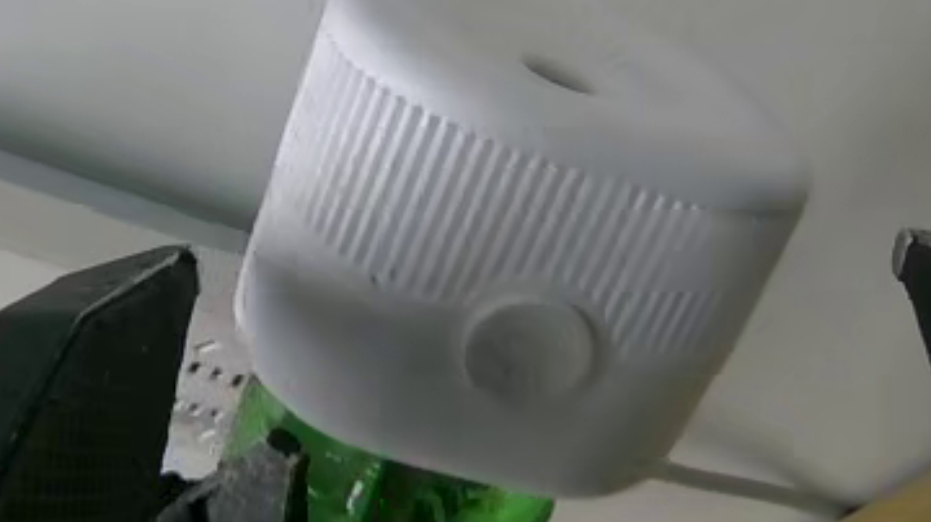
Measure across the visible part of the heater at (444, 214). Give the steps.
Actual span ≈ 4.7 cm
Edges: (274, 158), (748, 315)
Span in pixels = √((748 − 274)² + (315 − 158)²) = 499 px
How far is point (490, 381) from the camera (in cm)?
9.3
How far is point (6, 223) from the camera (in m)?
0.251
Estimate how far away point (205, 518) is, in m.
0.114
